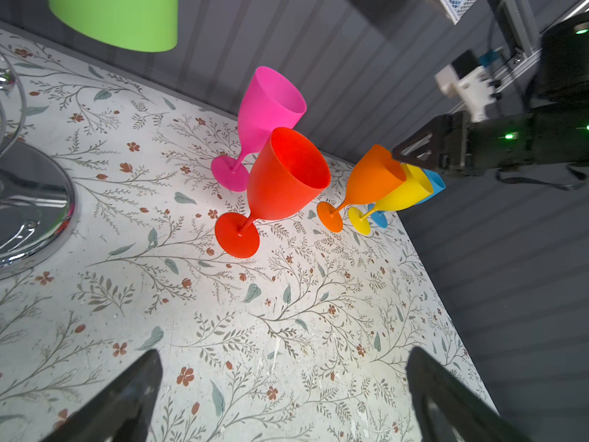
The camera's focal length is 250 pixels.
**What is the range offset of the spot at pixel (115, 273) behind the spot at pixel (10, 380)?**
7.7 cm

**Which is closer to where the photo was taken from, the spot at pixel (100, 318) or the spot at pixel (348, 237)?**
the spot at pixel (100, 318)

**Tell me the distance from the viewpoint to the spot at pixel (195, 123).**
45.0 cm

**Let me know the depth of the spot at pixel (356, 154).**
81.1 cm

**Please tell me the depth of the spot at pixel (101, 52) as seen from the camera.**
40.9 cm

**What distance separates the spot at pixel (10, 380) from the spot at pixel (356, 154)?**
81.8 cm

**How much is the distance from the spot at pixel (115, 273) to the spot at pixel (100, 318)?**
4.4 cm

